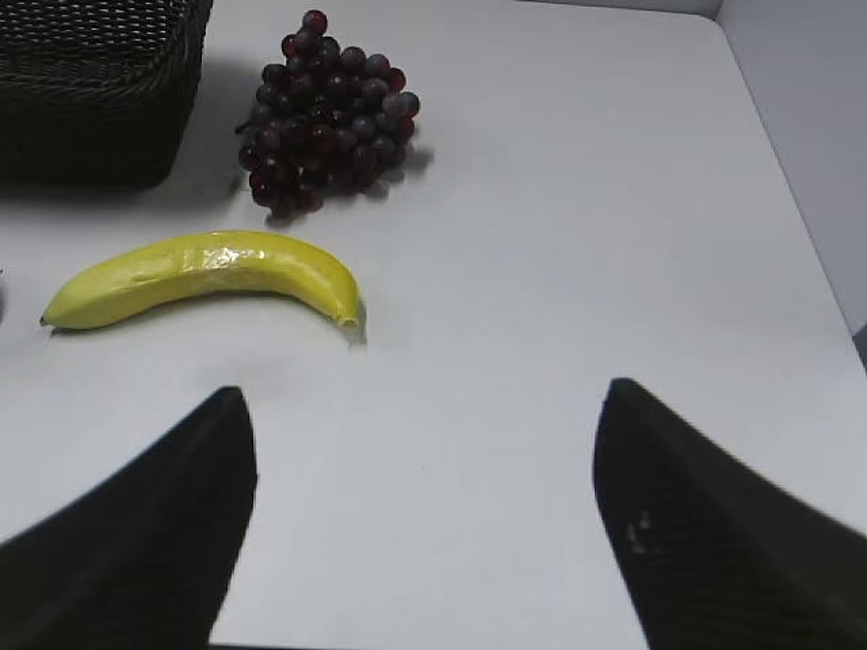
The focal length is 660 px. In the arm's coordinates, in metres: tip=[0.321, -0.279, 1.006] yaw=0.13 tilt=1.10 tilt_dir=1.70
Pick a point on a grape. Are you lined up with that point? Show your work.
Grape: pixel (327, 114)
Where the gripper would land if lowered vertically: below the picture
Error right in the picture ≈ -0.069 m
Error up in the picture ≈ 0.359 m
Picture right, in the arm's axes = (cos(yaw), sin(yaw)) = (cos(0.13), sin(0.13)) = (0.992, 0.130)
Picture up, in the arm's axes = (-sin(yaw), cos(yaw)) = (-0.130, 0.992)
Move = error right × picture right + error up × picture up = -0.069 × (0.992, 0.130) + 0.359 × (-0.130, 0.992) = (-0.115, 0.347) m
Target = tip + move = (0.321, -0.279) + (-0.115, 0.347) = (0.206, 0.068) m
Length of the move = √((-0.115)² + 0.347²) = 0.366 m
Lined up (within 0.02 m)? 0.366 ≥ 0.02, so no
